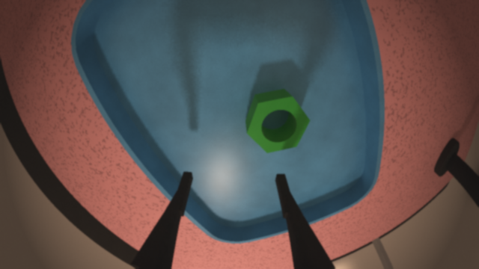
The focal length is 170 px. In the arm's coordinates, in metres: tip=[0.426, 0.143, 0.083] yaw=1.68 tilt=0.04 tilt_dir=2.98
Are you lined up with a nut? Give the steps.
Nut: pixel (281, 134)
Spot straight below the gripper: (234, 155)
Error right in the image ~ 0.035 m
Error up in the image ~ 0.027 m
Image right, in the arm's axes = (cos(yaw), sin(yaw)) = (cos(1.68), sin(1.68)) = (-0.109, 0.994)
Image up, in the arm's axes = (-sin(yaw), cos(yaw)) = (-0.994, -0.109)
Move = error right * image right + error up * image up = 0.035 * (-0.109, 0.994) + 0.027 * (-0.994, -0.109) = (-0.031, 0.032) m
Goal = tip + move = (0.426, 0.143) + (-0.031, 0.032) = (0.395, 0.175) m
Length of the move = sqrt((-0.031)**2 + 0.032**2) = 0.045 m
Lined up (within 0.02 m)? 0.045 >= 0.02, so no
